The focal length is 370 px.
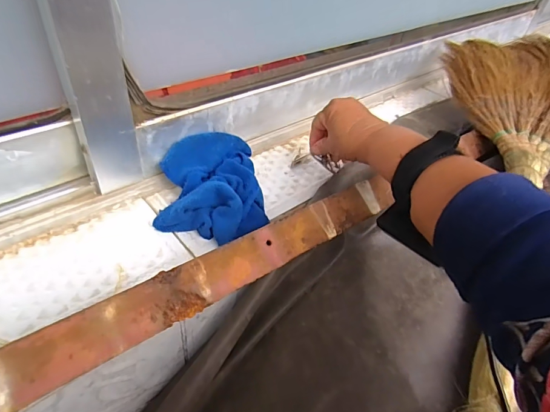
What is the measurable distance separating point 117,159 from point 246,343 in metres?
0.229

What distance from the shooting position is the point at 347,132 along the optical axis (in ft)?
1.222

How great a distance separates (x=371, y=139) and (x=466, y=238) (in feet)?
0.454

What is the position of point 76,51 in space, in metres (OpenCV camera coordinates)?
(-0.156, -0.121, 0.293)

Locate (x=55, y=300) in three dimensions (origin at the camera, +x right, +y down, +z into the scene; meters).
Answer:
(-0.183, 0.078, 0.311)

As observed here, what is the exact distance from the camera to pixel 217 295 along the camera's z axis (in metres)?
0.285

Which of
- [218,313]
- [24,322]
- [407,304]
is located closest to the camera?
[24,322]

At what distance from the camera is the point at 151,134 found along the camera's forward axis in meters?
0.380

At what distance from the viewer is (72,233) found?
1.193ft

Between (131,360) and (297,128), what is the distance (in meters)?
0.355

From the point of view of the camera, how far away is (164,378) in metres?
0.429

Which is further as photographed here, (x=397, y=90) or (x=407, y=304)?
(x=397, y=90)

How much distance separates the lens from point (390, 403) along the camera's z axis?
32.8 cm

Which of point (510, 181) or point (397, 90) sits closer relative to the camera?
point (510, 181)

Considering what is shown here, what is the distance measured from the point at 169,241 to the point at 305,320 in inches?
6.21

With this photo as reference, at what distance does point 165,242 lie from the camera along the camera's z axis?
364 mm

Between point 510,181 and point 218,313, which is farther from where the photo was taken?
point 218,313

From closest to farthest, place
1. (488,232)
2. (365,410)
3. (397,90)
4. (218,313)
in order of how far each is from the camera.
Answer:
1. (488,232)
2. (365,410)
3. (218,313)
4. (397,90)

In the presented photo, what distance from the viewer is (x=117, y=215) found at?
38.7 centimetres

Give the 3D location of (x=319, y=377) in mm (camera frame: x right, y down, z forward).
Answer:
(42, 161, 349)

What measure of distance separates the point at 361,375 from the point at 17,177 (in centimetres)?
36.8

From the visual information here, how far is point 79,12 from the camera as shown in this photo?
281 millimetres

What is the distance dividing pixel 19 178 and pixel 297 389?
0.328 meters
